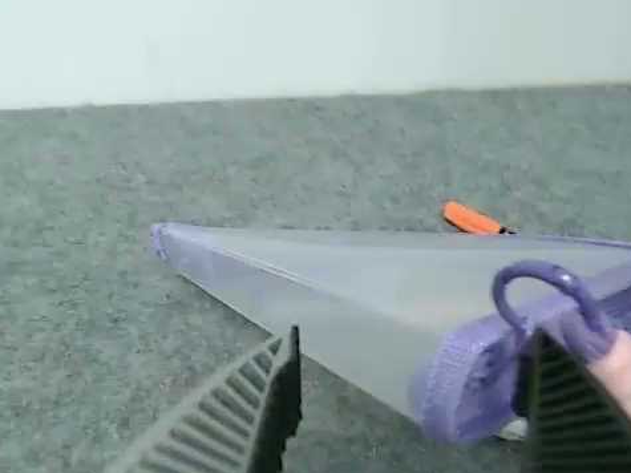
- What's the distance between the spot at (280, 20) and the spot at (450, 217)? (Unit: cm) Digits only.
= 21
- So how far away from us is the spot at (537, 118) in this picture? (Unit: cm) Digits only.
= 54
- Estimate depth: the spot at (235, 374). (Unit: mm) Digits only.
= 112
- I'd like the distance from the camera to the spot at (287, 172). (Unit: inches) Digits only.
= 17
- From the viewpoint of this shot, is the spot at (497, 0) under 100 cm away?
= yep
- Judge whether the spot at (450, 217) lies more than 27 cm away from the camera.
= yep
